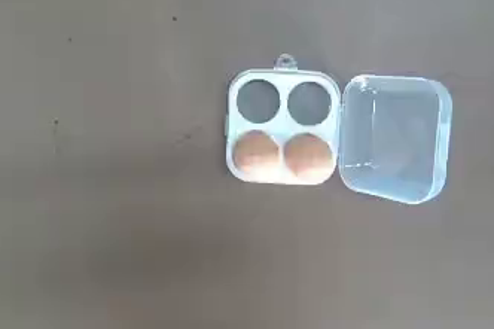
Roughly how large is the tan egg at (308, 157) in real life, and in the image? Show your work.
True size ≈ 4.8 cm
Edge pixels: (291, 140), (328, 177)
Apparent size = √((328 - 291)² + (177 - 140)²) = 52 px
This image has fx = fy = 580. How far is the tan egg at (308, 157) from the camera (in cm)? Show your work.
Distance = focal length · true size / apparent size = 580 · 4.8 / 52 = 53.5 cm
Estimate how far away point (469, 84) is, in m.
0.542
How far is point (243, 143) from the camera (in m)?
0.529
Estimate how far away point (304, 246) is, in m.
0.578
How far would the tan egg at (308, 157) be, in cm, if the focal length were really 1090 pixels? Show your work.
Distance = focal length · true size / apparent size = 1090 · 4.8 / 52 = 100.6 cm
